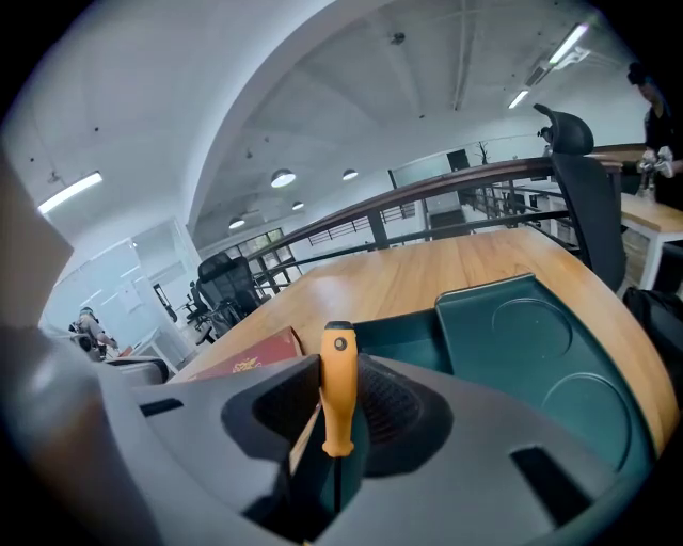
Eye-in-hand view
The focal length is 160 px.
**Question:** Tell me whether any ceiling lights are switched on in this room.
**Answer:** Yes, several of the ceiling lights are on.

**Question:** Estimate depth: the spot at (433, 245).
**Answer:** 20.4 in

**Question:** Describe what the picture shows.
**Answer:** A gripper holds a tool with an orange handle above a wooden table with a dark green tray on it, in a bright office with black chairs and people in the background.

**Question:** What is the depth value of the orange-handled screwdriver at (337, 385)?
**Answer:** 3.9 in

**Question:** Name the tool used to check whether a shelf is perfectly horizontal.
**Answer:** A spirit level

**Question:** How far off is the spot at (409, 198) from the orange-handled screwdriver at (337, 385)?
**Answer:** 29.4 in

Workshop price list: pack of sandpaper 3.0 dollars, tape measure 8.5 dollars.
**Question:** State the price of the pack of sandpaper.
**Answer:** 3.0 dollars

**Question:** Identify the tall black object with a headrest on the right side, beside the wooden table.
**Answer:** It is a black office chair.

